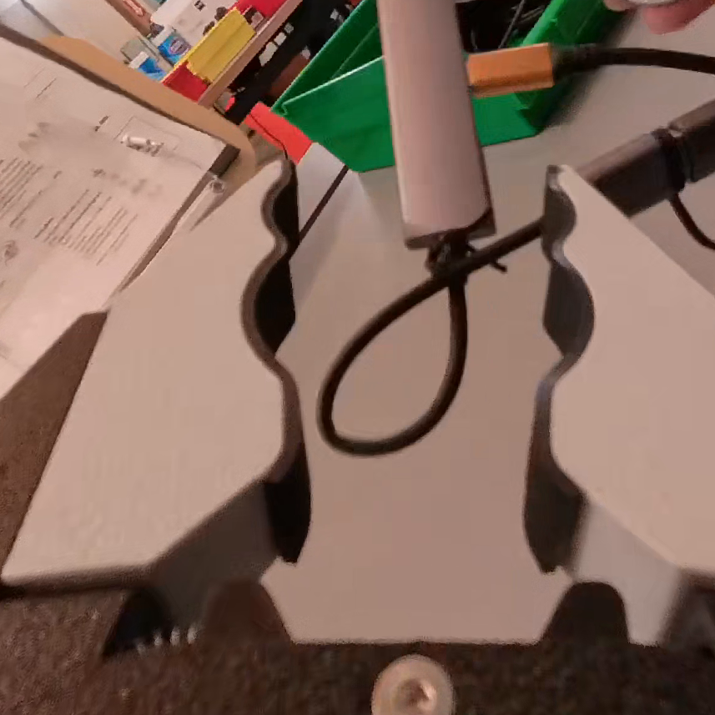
(1) From this vantage point, how far off is the point at column 192, row 312? Reply in plain English.
Solution: Maybe 3.8 inches.
(2) Given the point at column 229, row 114 and the point at column 532, row 712, return the one closer to the camera. Reply in plain English.
Solution: Pretty sure it's the point at column 532, row 712.
(3) What's the range from the camera to the point at column 553, row 392? Reply in plain English.
Solution: Roughly 3.2 inches from the viewpoint.
